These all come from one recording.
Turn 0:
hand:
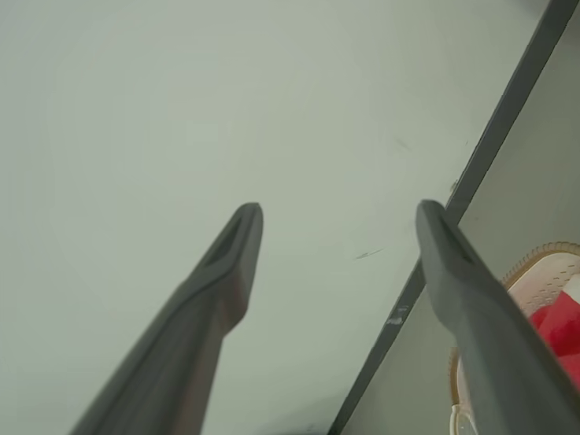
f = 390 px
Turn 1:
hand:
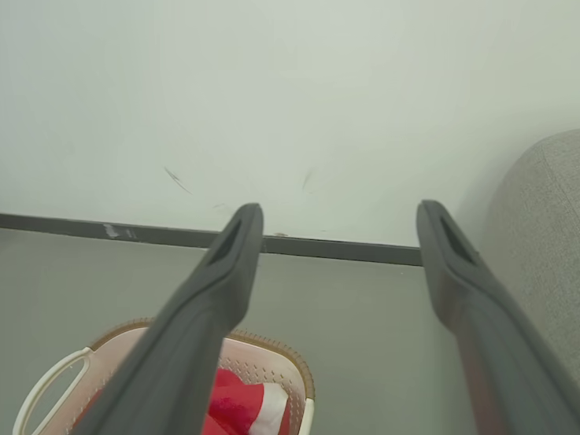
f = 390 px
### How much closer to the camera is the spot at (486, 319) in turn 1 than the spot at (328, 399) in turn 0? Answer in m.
1.090 metres

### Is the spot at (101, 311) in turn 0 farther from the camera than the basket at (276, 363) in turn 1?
yes

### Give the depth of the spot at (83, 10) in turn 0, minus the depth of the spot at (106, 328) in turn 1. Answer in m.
-0.240 metres

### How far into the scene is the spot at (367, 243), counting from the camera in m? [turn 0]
0.763 metres

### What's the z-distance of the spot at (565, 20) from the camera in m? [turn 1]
0.398 metres

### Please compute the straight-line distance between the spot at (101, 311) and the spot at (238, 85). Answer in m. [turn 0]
0.522 metres

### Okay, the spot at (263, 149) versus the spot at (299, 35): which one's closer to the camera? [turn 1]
the spot at (299, 35)

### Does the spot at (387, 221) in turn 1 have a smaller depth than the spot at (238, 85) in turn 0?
no

